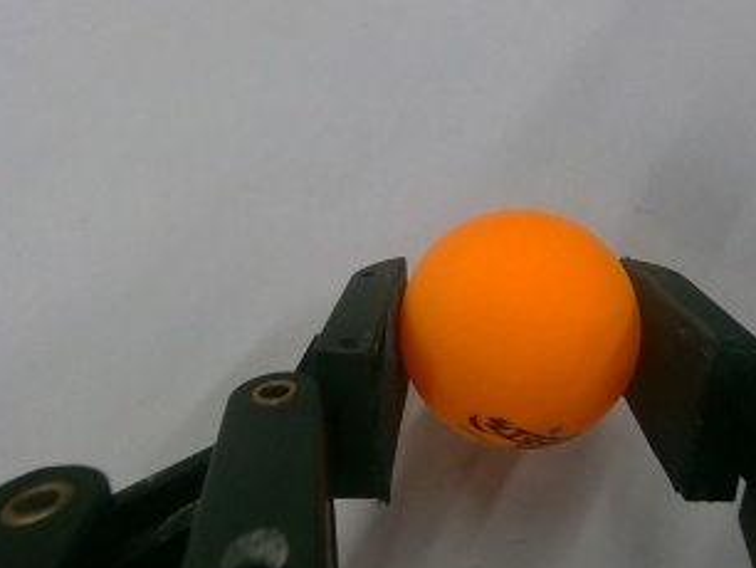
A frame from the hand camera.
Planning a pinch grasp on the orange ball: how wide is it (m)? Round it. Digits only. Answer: 0.03
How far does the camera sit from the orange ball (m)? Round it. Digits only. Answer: 0.07
